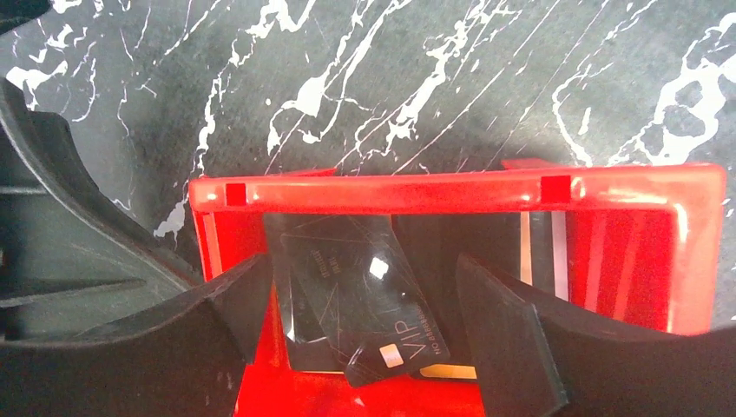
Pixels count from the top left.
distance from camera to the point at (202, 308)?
Roughly 9.2 cm.
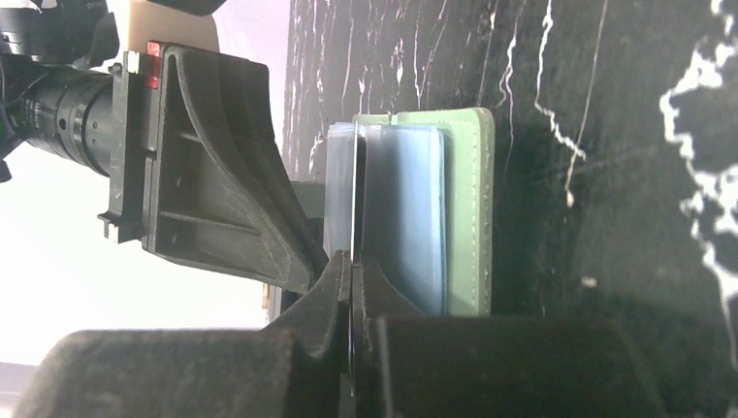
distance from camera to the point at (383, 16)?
Roughly 20.6 cm.
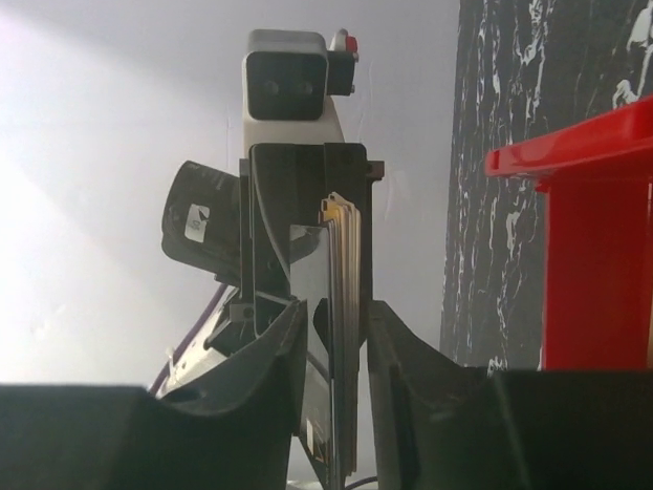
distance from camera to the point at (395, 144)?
Roughly 66.3 cm.
